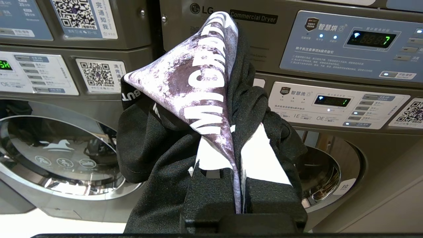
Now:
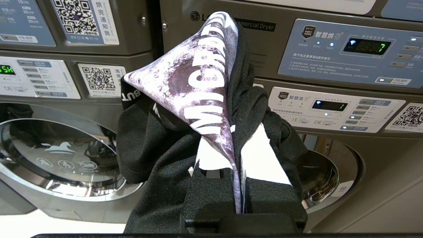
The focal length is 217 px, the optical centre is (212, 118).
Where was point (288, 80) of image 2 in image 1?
[290, 75]
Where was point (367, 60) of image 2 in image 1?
[372, 53]
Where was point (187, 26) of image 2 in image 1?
[187, 21]
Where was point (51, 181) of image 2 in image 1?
[50, 179]
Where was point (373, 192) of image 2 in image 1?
[375, 190]
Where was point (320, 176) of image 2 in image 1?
[322, 174]
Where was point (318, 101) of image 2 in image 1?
[320, 97]
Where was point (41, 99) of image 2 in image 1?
[38, 95]
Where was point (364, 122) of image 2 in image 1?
[367, 118]
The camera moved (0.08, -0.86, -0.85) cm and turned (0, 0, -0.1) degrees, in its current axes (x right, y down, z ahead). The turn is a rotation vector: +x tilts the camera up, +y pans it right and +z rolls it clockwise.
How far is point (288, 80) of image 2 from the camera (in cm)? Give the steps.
Same point in image 1: (290, 75)
Lens distortion: small
With the camera's turn undone = (290, 75) rotated by (0, 0, 0.1) degrees = (290, 75)
Shift in y = 75 - 80 = -5 px, too small to triangulate
Depth ≈ 42.1 cm
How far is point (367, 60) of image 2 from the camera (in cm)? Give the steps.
Same point in image 1: (372, 53)
Lens distortion: small
With the camera's turn undone = (372, 53) rotated by (0, 0, 0.1) degrees = (372, 53)
Shift in y = 53 - 60 = -7 px, too small to triangulate
Depth ≈ 38.1 cm
